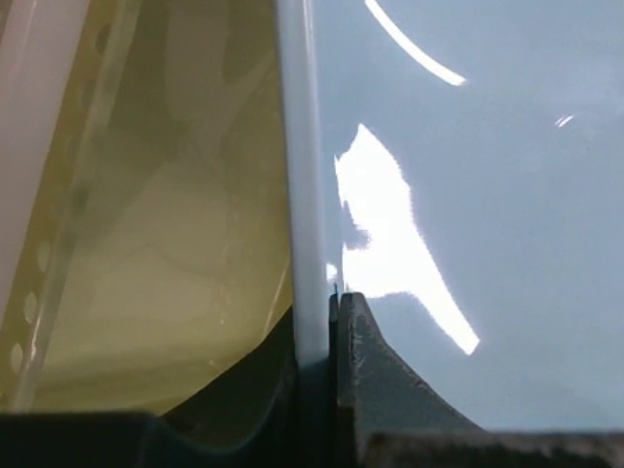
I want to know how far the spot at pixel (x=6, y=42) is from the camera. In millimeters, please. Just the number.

211

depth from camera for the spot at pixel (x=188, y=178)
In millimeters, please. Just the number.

297

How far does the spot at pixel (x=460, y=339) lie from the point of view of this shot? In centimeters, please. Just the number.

21.0

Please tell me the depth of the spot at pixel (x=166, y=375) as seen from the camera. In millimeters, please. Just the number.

338

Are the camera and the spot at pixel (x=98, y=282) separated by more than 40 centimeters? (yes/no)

No.

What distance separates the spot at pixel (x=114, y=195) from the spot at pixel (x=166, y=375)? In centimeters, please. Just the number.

11.7

